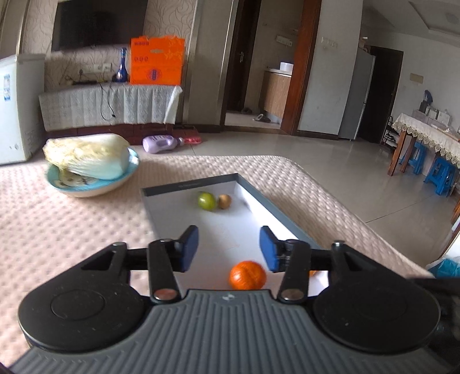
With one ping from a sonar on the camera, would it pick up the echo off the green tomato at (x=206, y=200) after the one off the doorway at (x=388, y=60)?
no
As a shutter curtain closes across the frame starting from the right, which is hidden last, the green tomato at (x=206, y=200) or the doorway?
the green tomato
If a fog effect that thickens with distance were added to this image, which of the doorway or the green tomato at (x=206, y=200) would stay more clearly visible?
the green tomato
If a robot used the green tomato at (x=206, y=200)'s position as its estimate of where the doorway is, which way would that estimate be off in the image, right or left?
left
